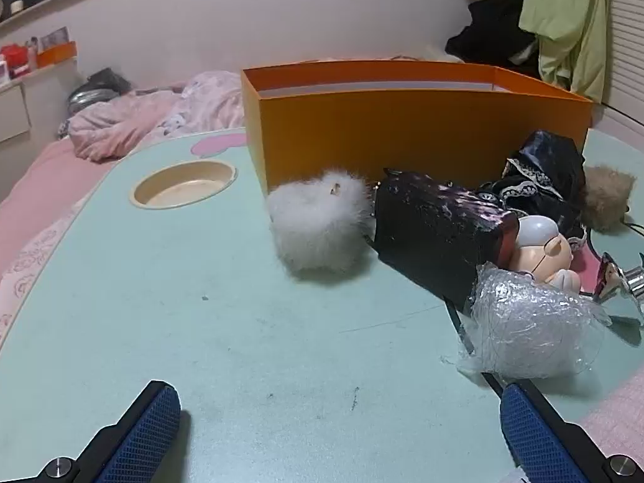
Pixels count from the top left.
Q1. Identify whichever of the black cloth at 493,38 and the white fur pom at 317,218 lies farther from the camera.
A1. the black cloth

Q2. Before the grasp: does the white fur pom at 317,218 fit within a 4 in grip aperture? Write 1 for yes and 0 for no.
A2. 1

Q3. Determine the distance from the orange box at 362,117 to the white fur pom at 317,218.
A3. ~0.066 m

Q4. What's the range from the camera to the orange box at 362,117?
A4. ~0.190 m

